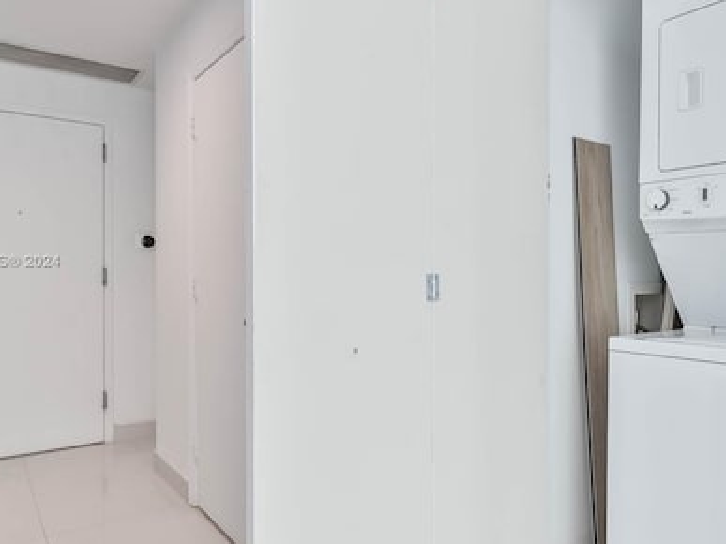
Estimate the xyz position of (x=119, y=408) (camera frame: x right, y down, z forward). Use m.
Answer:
(-1.66, 0.94, 4.19)

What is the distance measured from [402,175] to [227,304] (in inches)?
55.7

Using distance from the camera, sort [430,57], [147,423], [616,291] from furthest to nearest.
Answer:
[147,423] → [616,291] → [430,57]

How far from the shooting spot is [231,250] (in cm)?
262

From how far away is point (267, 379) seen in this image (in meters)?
1.25

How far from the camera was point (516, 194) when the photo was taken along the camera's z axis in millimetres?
1712

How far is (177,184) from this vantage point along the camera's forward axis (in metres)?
3.26

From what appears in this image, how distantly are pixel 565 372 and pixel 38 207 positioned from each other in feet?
11.4

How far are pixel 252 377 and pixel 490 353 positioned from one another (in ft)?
2.38

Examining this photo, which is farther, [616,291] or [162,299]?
[162,299]

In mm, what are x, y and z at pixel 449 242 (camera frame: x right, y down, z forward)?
(239, -80, 1554)

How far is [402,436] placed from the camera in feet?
4.76

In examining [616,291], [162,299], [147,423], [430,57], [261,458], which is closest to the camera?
[261,458]

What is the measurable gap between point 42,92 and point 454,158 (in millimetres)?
3386

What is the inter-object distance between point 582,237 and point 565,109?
1.45 ft

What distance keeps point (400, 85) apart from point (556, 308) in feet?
3.05

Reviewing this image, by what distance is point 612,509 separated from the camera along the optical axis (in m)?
1.66

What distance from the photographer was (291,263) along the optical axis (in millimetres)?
1280

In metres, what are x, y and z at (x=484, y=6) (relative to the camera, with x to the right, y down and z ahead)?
(0.35, -0.77, 1.63)

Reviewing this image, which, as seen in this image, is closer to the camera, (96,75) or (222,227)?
(222,227)

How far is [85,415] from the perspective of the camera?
408 centimetres

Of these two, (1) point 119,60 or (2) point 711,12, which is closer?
(2) point 711,12

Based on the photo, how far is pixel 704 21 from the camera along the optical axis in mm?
1574
